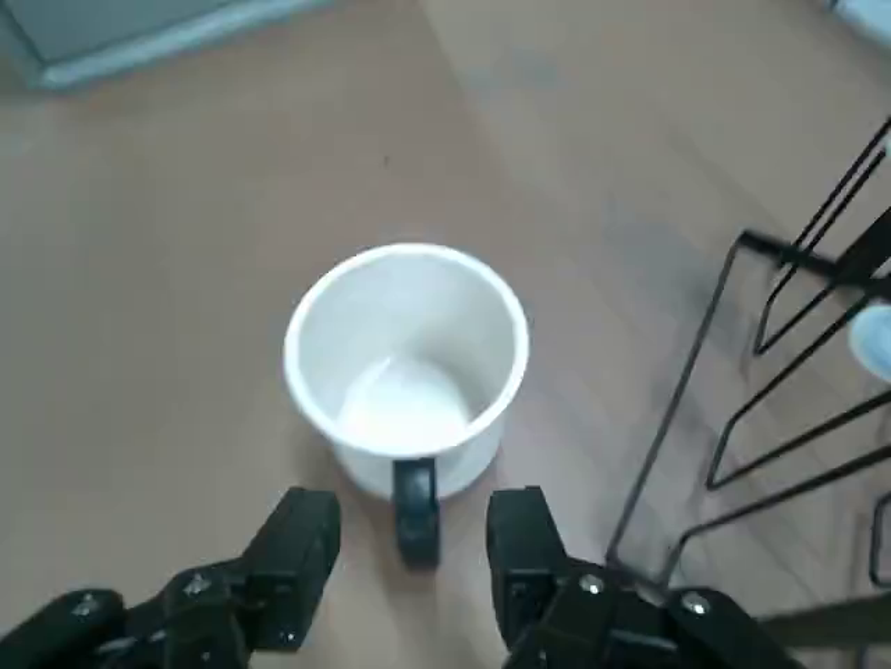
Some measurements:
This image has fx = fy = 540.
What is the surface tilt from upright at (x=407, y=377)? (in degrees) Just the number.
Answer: 86
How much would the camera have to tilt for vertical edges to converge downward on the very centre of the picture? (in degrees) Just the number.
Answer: 32
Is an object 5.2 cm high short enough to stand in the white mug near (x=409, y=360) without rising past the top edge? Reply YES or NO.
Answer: YES.
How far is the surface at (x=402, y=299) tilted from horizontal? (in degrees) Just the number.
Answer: 85
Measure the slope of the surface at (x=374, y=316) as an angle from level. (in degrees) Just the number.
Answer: 87
